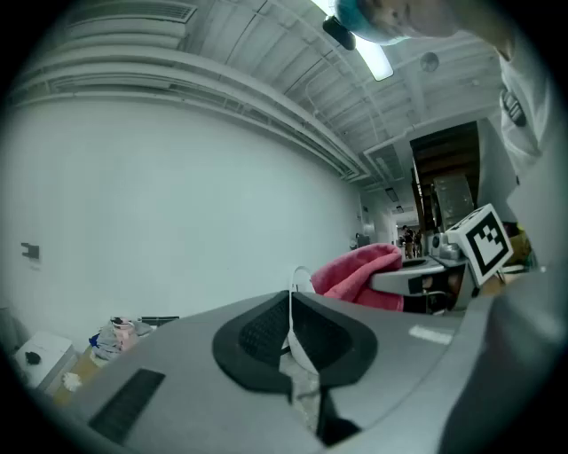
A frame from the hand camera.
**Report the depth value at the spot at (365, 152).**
5.9 feet

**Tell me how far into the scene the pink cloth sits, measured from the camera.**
0.5 feet

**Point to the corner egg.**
Not in this picture

